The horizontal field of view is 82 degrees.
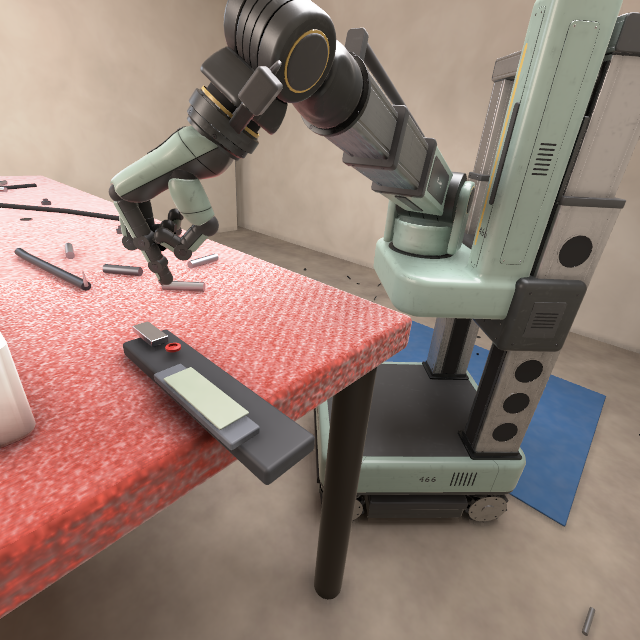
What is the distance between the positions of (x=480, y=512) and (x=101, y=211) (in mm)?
1452

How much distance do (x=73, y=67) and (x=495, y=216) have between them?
328.8 centimetres

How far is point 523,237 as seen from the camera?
70.5cm

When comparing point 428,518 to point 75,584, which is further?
point 428,518

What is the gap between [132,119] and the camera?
3015 millimetres

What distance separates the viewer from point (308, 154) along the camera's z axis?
3324 millimetres

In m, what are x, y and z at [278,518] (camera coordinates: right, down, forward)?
(-0.121, 0.577, 1.062)

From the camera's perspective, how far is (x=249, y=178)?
12.990ft

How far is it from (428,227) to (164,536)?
1056 mm

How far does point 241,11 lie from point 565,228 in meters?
0.676

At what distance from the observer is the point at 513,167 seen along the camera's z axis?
64.9cm

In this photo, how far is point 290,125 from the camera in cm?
336.6

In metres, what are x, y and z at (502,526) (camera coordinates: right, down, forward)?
(0.543, 0.614, 1.086)

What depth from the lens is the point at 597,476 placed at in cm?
128.1

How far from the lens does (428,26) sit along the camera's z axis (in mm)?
2364

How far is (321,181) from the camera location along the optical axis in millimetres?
3313

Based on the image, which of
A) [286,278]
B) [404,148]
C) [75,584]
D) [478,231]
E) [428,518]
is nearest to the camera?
[404,148]

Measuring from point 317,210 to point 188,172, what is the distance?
3.257 meters

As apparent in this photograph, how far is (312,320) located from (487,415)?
0.614m

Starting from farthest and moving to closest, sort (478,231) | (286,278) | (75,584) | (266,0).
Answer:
(75,584)
(478,231)
(286,278)
(266,0)

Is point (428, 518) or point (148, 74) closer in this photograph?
point (428, 518)

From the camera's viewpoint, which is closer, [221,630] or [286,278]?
[286,278]

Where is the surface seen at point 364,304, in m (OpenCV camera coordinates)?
(0.075, -0.026, 0.617)
